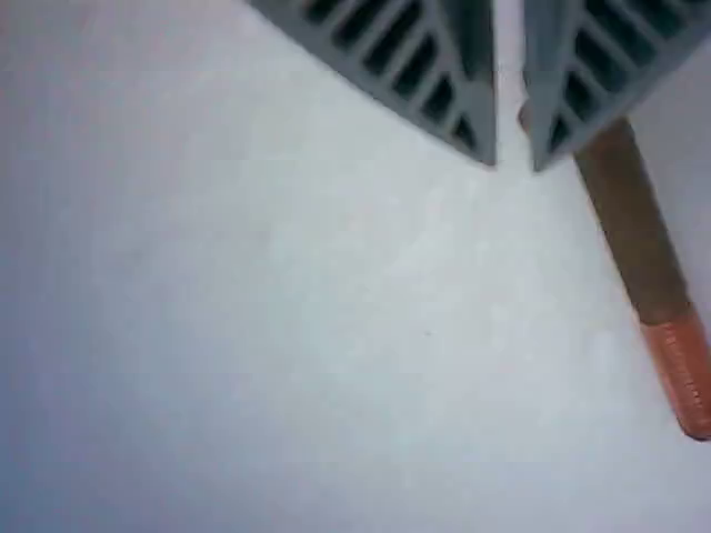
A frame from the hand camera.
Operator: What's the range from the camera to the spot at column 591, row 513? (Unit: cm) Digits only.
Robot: 15.8
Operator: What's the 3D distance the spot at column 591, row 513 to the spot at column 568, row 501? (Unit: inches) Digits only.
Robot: 0.3
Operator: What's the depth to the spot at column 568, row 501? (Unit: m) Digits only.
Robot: 0.160
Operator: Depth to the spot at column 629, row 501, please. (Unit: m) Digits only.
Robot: 0.159
